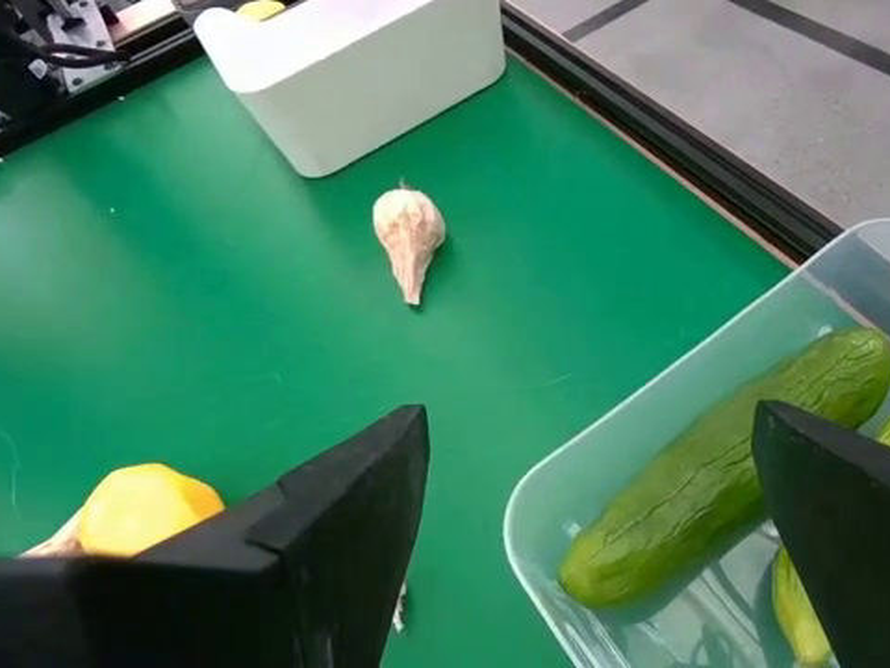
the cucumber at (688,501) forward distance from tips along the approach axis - 8.9 centimetres
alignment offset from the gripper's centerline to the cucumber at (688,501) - 5.0 centimetres to the right; 8.1 centimetres down
